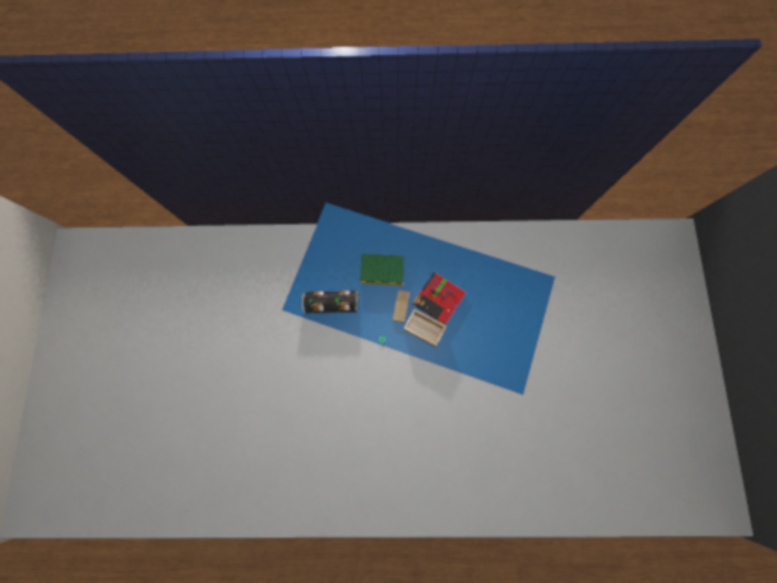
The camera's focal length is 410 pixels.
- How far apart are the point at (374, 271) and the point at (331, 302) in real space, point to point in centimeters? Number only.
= 13.0
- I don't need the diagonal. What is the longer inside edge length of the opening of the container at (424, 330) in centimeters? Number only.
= 7.7
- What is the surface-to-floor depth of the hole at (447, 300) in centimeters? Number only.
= 0.7
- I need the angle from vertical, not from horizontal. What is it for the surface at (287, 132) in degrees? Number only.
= 0
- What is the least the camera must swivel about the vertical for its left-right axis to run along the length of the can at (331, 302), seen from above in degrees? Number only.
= 1
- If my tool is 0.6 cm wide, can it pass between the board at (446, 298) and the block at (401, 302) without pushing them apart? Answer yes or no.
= Yes.
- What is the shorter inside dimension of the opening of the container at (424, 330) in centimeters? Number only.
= 4.4
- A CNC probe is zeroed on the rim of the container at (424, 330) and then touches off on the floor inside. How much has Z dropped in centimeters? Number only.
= 4.3
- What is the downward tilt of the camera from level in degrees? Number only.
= 77
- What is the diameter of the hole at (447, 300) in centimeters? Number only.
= 4.0
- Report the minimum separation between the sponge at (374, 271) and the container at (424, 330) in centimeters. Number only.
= 7.4
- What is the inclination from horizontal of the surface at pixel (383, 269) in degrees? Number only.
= 0
